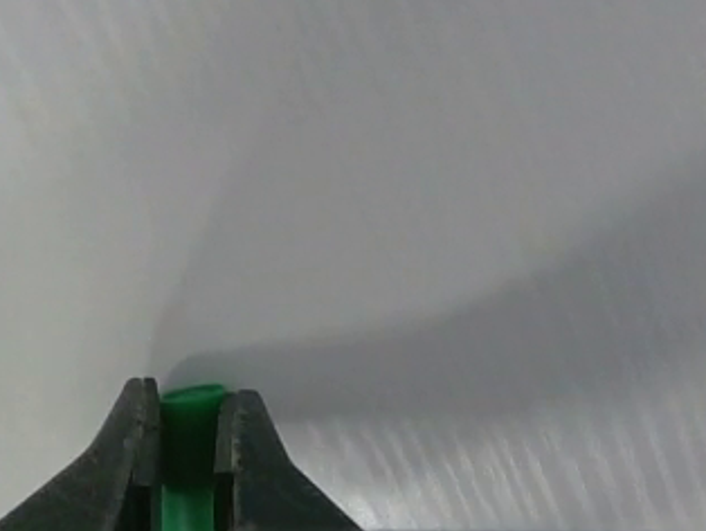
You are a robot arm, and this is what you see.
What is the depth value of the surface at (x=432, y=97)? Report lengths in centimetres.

About 14.0 centimeters from the camera.

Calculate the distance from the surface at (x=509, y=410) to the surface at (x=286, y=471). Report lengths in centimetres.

About 5.6 centimeters, straight-line.

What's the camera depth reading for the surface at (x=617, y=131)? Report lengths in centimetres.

The surface at (x=617, y=131) sits about 14.1 centimeters away.

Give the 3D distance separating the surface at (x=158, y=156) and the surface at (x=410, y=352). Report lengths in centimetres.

~5.2 centimeters

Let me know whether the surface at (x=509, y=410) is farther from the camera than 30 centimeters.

No

